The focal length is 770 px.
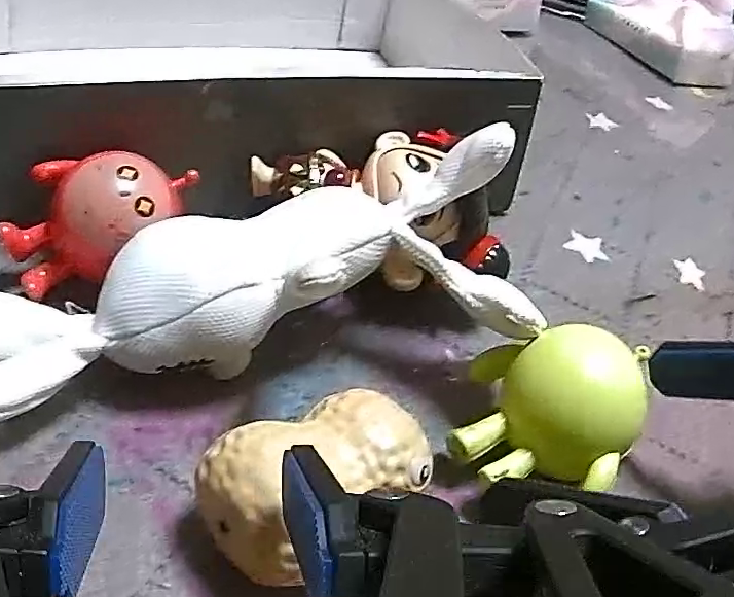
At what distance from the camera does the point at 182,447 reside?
233mm

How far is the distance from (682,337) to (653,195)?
122mm

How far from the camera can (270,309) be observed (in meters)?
0.239

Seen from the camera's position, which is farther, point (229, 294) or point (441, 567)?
point (229, 294)

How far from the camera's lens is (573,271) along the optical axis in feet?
1.138

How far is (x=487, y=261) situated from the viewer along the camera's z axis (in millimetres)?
287

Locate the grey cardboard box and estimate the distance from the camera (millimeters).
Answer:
(190, 128), 283 millimeters

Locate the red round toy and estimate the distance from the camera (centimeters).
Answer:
(104, 211), 24.9 centimeters

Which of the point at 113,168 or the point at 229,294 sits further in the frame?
the point at 113,168

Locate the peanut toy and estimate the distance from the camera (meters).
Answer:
(251, 488), 0.184 meters

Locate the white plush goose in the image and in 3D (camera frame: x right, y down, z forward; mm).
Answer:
(220, 289), at (-44, -3, 226)

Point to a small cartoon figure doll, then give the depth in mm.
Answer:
[407,186], 279 mm

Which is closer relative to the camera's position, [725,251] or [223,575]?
[223,575]

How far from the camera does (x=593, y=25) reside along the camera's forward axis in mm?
632

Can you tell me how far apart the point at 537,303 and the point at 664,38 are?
364mm

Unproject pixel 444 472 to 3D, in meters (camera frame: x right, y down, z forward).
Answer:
(0.027, 0.057, 0.247)

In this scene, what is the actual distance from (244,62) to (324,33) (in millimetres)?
60

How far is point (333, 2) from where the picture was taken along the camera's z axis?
0.461 m

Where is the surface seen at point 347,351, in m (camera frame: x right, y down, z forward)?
(-0.007, 0.019, 0.281)

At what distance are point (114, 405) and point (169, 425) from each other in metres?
0.020

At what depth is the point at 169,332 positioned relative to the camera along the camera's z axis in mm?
225

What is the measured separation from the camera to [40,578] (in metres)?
0.099
